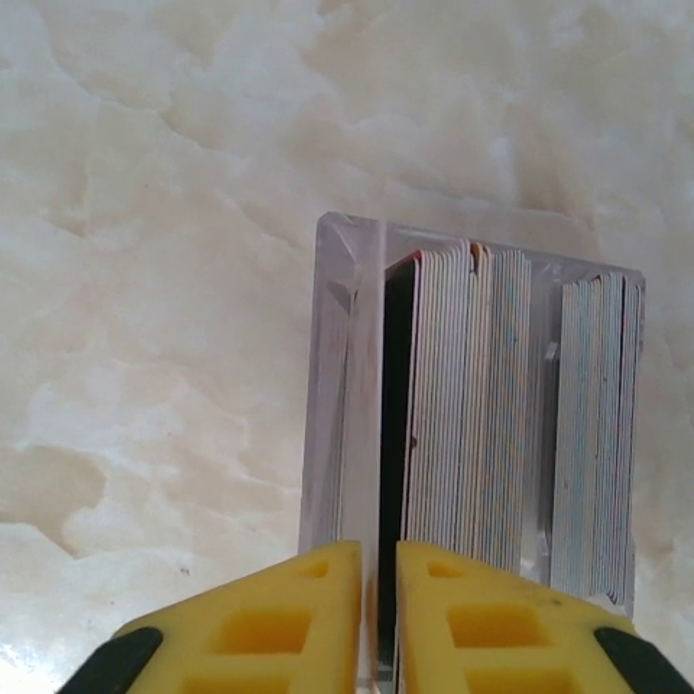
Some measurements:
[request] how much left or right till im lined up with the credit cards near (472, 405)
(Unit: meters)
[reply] 0.019 m to the right
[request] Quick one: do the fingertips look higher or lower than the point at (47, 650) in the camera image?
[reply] higher
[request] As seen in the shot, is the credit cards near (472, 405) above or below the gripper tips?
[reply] above
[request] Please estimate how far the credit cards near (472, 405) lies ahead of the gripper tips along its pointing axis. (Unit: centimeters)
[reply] about 3.2 cm
